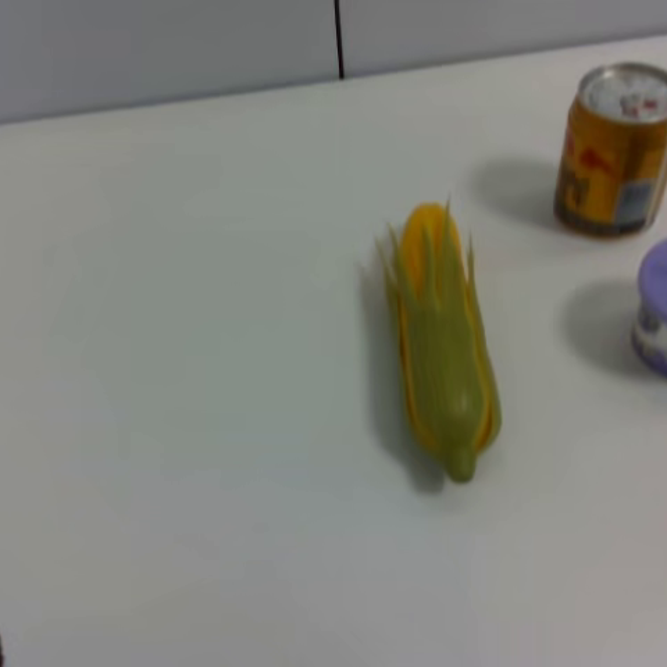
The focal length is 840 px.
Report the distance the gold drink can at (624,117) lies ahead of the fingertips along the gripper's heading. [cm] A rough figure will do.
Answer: 39 centimetres
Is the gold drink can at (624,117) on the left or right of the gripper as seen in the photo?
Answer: right
